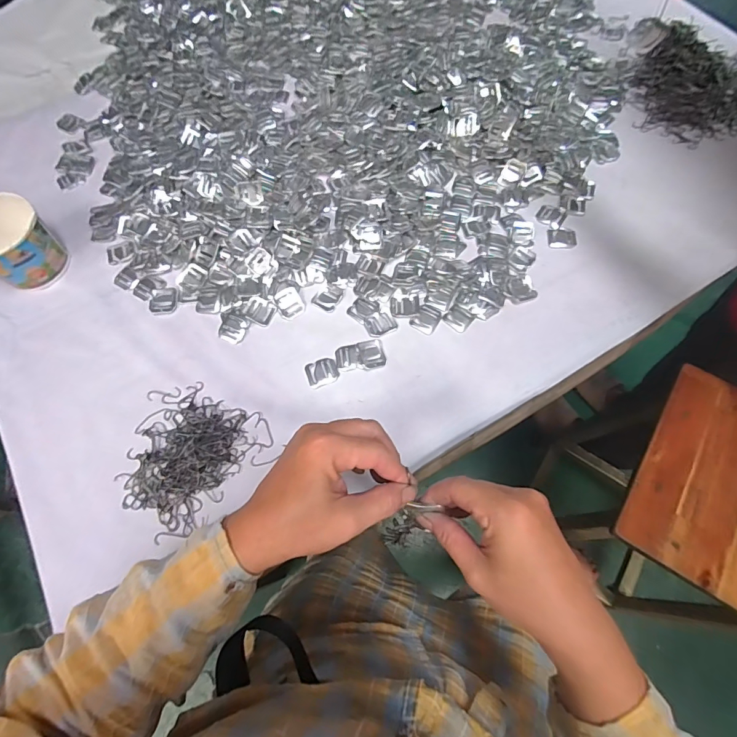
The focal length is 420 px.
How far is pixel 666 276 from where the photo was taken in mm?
511

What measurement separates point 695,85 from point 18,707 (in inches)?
39.33

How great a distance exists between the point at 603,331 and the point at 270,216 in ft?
1.40

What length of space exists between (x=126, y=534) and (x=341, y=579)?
0.842 feet

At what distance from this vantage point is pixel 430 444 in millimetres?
433

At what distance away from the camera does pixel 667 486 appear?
57.9 centimetres

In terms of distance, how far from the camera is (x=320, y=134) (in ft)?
1.98

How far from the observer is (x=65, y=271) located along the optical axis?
0.53 m

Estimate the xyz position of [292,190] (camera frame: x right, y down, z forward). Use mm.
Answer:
(-103, -242, 565)

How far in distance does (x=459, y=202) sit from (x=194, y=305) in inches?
14.54

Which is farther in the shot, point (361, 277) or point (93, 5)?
point (93, 5)

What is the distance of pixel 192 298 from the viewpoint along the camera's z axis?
506 mm

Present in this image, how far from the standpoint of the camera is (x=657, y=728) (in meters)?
0.22

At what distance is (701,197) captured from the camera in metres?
0.56

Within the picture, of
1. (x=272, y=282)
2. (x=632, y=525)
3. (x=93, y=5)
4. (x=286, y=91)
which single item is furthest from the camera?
(x=93, y=5)

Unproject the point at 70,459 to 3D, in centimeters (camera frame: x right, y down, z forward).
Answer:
(-31.3, 9.6, 43.8)

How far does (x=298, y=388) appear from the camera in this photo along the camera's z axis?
46.7 cm

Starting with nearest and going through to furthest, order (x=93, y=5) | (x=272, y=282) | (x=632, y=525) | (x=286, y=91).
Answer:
(x=272, y=282) < (x=632, y=525) < (x=286, y=91) < (x=93, y=5)

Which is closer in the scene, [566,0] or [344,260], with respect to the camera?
[344,260]

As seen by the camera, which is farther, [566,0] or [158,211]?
[566,0]

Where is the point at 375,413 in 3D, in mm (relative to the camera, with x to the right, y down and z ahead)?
(8, 48, 449)

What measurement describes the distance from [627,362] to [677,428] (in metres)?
0.55

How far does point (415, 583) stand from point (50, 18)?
1.09m
